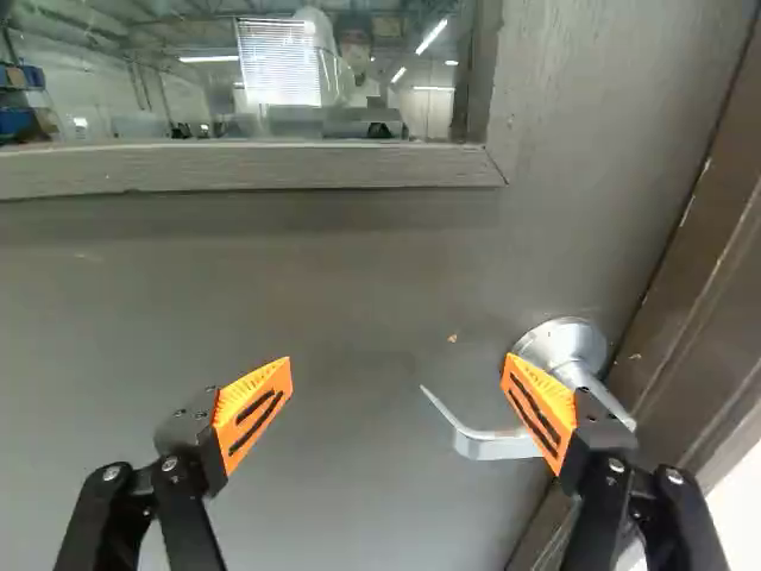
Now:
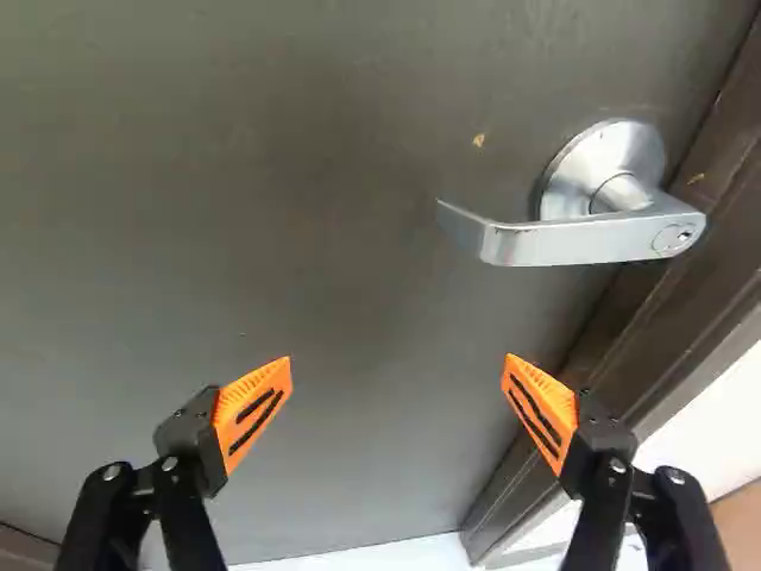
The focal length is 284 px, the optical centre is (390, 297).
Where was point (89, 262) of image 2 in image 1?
[121, 430]
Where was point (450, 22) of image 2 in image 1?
[425, 276]
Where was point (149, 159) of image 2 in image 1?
[187, 364]
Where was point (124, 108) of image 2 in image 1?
[173, 334]
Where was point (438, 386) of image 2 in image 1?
[430, 511]
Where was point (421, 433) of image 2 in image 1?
[415, 553]
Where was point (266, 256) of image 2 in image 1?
[275, 421]
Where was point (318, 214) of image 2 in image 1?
[321, 391]
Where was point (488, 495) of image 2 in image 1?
out of view
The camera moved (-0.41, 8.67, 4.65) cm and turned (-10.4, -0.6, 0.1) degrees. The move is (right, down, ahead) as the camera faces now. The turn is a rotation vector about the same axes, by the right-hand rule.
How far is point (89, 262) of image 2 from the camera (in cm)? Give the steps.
Match in image 1: (121, 430)
Lens distortion: small
Corrected for the turn = (121, 430) rotated by (10.4, 0.6, -0.1) degrees = (144, 371)
Parallax in y = 371 - 262 = 109 px
Pixels from centre = 371 - 297 = 74 px
Depth = (focal length * move down - pixels from centre * move ahead) / parallax = (284 * 8.67 - 74 * 4.65) / 109 = (2462.28 - 344.1) / 109 = 2118.18 / 109 = 19.4 cm
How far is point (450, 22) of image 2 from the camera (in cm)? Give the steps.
Match in image 1: (425, 276)
Lens distortion: small
Corrected for the turn = (425, 276) rotated by (10.4, 0.6, -0.1) degrees = (429, 223)
Parallax in y = 223 - 22 = 201 px
Pixels from centre = 223 - 297 = -74 px
Depth = (focal length * move down - pixels from centre * move ahead) / parallax = (284 * 8.67 - (-74) * 4.65) / 201 = (2462.28 - (-344.1)) / 201 = 2806.38 / 201 = 14.0 cm
